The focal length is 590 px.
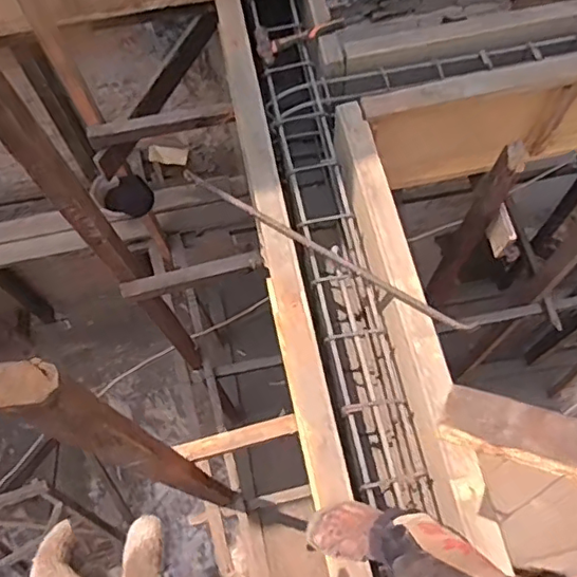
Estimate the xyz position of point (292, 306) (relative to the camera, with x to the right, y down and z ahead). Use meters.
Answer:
(0.008, 0.044, 1.412)

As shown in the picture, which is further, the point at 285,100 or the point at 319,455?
the point at 285,100

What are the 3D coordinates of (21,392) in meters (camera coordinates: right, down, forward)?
(-0.310, 0.121, 0.681)

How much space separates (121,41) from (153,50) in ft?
0.494

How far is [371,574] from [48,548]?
90.6 centimetres

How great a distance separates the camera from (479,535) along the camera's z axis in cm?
119.6

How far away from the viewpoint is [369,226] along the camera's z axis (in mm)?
1501

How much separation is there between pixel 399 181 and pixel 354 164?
2.264 feet

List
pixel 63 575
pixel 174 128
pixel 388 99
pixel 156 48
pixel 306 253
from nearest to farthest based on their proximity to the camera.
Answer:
pixel 63 575
pixel 306 253
pixel 388 99
pixel 174 128
pixel 156 48

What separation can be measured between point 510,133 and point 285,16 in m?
0.771

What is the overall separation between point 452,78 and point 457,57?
0.069 m

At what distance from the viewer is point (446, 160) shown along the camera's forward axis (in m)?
2.067

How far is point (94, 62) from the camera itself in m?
2.619

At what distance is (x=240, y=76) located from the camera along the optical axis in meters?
1.631

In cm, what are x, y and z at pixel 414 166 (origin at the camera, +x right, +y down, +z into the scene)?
(45.0, -43.6, 214.0)

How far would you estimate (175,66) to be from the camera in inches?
90.85

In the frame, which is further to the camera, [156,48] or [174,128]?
[156,48]

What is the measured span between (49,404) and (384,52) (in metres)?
1.382

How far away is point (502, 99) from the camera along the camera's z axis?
5.675 feet

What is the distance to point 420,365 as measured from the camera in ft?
4.425

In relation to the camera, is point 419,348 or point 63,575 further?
point 419,348

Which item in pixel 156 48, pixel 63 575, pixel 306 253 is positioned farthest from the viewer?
pixel 156 48

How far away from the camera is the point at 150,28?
247.5cm
